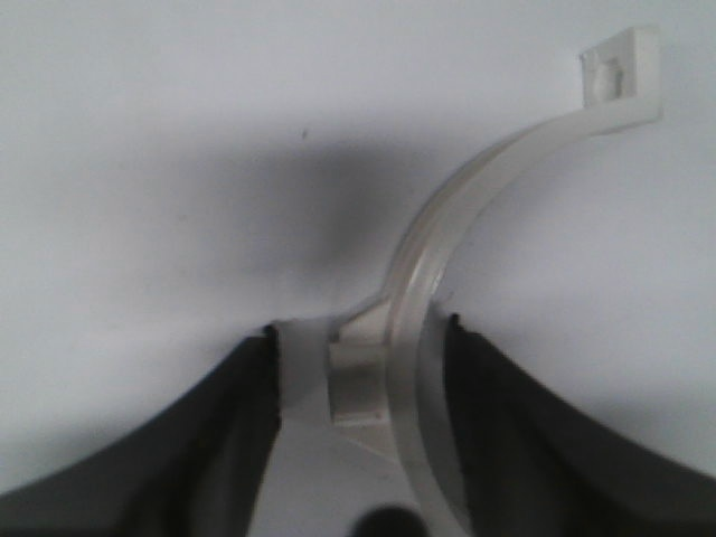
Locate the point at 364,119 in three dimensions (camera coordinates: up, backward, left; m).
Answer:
(0.030, -0.132, -0.001)

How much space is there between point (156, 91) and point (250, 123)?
22 millimetres

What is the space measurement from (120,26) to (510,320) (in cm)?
11.6

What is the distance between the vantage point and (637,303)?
0.477 feet

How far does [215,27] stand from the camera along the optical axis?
0.126 meters

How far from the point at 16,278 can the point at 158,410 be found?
0.141 ft

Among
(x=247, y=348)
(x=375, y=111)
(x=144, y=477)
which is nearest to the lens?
(x=144, y=477)

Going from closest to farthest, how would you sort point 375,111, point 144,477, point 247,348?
point 144,477, point 247,348, point 375,111

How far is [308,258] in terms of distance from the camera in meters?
0.132

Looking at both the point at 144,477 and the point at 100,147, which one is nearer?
the point at 144,477

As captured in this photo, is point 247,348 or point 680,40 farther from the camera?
point 680,40

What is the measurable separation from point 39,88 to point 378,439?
0.108m

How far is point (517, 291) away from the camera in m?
0.140

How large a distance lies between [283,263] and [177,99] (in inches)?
1.76

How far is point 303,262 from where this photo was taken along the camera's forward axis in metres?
0.131

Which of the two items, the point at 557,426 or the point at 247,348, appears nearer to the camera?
the point at 557,426

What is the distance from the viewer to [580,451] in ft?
0.240

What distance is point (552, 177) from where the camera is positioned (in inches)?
5.52

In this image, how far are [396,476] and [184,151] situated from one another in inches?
3.69

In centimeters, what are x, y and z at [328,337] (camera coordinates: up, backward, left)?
(-2.3, -13.3, 0.7)

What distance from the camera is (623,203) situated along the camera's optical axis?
14.4cm

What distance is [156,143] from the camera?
125mm

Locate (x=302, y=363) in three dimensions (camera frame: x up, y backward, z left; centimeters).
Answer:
(-2.9, -13.2, 1.4)
